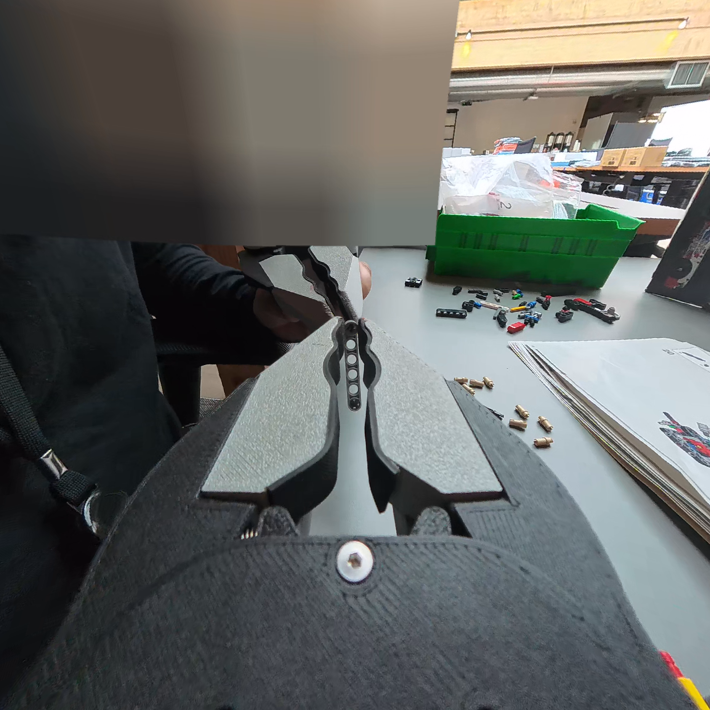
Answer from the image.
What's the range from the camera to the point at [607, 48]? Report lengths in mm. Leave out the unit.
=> 4930
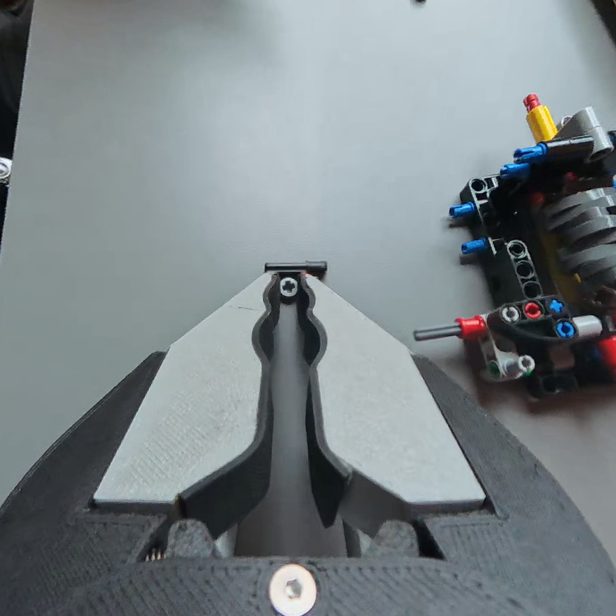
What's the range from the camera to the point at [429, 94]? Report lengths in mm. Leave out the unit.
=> 183
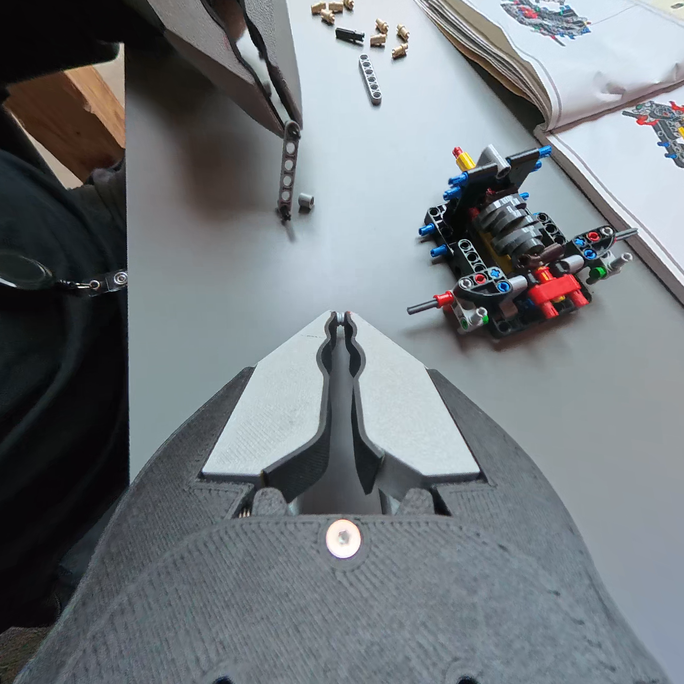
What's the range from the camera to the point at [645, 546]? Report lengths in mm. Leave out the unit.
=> 129
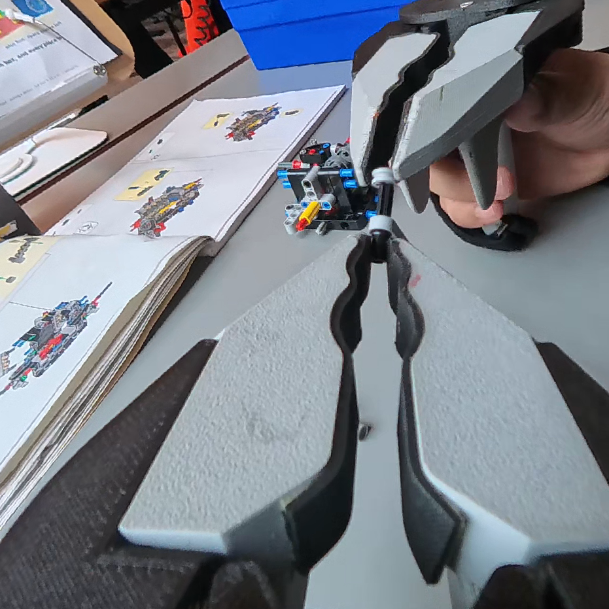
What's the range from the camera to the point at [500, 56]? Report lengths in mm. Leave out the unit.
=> 161
